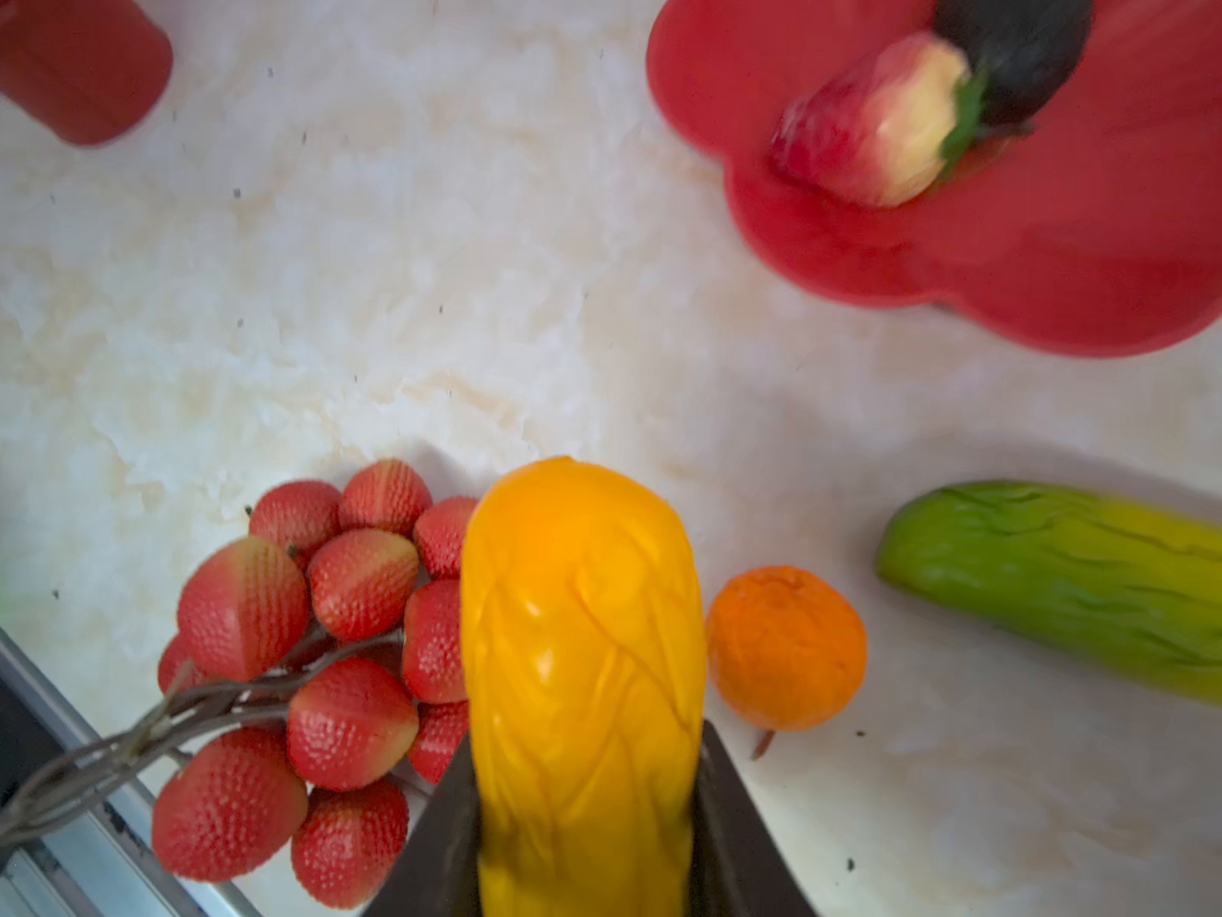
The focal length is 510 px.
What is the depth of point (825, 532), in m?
0.20
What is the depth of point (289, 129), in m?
0.29
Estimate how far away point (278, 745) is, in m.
0.16
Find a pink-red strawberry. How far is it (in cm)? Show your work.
Position in the image: (244, 616)
Edges: (206, 561), (280, 660)
Size in pixels = √((280 − 206)² + (660 − 561)²) = 124 px
True size ≈ 3.6 cm
Distance = focal length × true size ÷ size in pixels = 510 × 3.6 ÷ 124 = 14.8 cm
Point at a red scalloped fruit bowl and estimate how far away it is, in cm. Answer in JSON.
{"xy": [1094, 246], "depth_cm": 19.5}
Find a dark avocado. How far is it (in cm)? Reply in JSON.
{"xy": [1023, 40], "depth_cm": 18.8}
